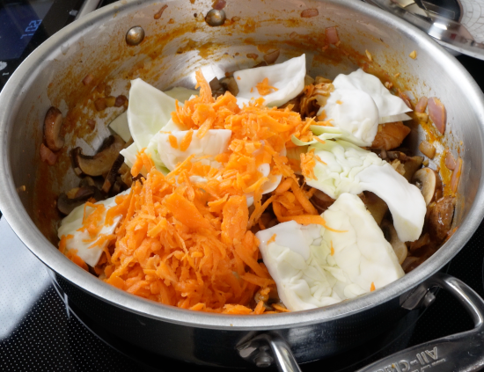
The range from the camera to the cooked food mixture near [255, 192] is 36.3 cm.
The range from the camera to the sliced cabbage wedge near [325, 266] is 35.6 cm.
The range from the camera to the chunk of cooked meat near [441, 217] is 36.6 cm.
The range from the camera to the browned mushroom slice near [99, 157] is 42.0 cm.
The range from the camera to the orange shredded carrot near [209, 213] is 35.6 cm.
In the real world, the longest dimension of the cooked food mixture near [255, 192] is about 22.5 cm.
